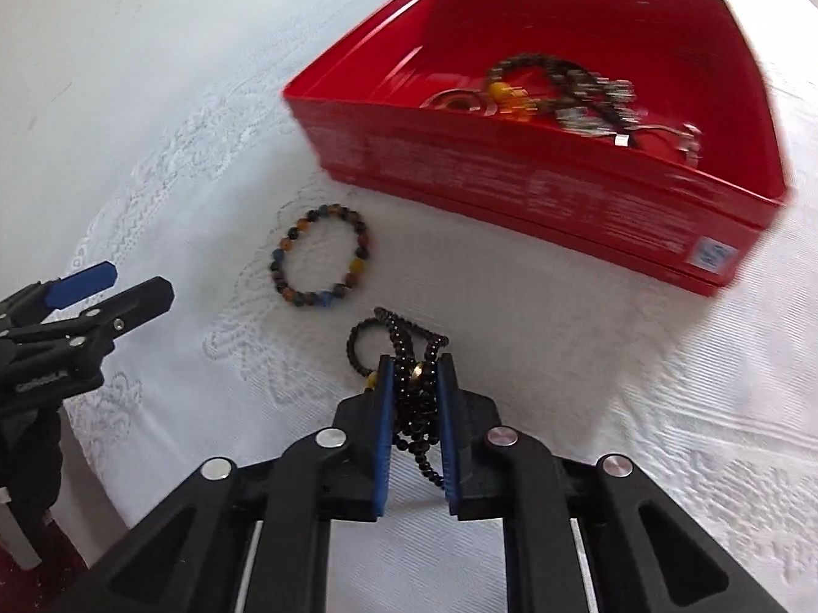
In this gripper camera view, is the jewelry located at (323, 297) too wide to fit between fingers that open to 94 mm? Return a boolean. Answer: false
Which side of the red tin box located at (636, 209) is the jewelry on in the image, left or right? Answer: left
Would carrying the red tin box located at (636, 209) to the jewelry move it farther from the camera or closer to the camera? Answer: farther
